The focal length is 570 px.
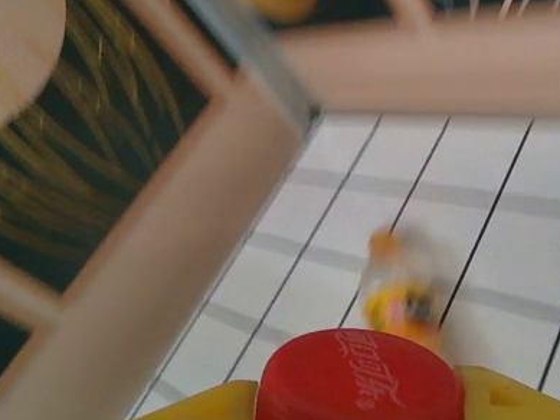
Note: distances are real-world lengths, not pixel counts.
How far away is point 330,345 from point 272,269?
1.867 ft

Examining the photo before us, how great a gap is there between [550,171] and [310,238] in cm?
27.0

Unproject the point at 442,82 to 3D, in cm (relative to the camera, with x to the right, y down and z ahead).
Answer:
(19.1, -14.9, 64.9)

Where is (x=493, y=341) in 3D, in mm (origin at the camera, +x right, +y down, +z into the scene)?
(174, 108, 451)

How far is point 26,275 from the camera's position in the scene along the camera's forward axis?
637 millimetres

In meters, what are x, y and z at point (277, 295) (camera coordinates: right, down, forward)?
(-0.002, 0.094, 0.629)

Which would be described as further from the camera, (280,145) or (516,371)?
(280,145)

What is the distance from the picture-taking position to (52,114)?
2.080ft

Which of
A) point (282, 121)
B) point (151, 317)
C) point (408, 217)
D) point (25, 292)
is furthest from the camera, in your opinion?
point (282, 121)

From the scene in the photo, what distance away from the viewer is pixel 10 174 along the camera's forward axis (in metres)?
0.615

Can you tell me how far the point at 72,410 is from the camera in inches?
26.63

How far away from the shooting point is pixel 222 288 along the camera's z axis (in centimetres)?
68.9

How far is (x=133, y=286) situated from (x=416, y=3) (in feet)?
1.517

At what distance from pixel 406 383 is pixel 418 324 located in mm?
377

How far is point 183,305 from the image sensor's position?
703mm

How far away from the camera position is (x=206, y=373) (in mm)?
621

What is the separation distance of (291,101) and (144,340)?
1.253ft

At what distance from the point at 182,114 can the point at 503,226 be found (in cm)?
42.1

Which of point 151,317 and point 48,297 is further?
point 151,317

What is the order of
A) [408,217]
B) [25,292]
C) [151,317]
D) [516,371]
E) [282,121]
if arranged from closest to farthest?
[516,371] → [408,217] → [25,292] → [151,317] → [282,121]

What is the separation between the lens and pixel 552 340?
42.3 cm

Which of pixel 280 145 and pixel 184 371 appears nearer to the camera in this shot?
pixel 184 371

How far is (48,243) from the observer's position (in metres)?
0.648
